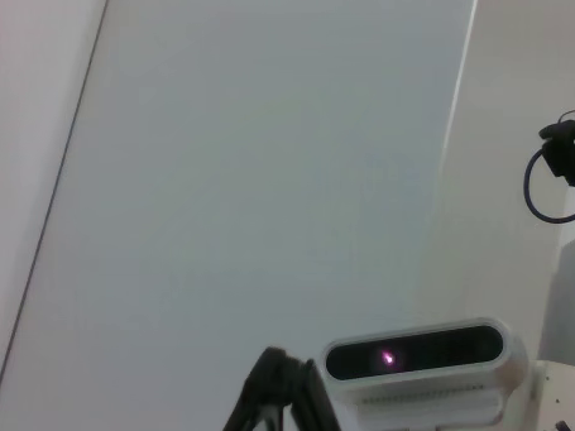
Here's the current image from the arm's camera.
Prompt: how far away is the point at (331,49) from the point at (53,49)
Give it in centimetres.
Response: 27.8 centimetres

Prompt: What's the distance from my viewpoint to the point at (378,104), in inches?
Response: 31.4 inches

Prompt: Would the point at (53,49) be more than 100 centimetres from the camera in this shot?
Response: no

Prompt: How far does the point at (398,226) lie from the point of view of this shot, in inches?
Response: 30.5 inches

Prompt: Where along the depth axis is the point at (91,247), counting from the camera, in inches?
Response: 31.3 inches

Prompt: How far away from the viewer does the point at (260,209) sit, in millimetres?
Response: 787 millimetres

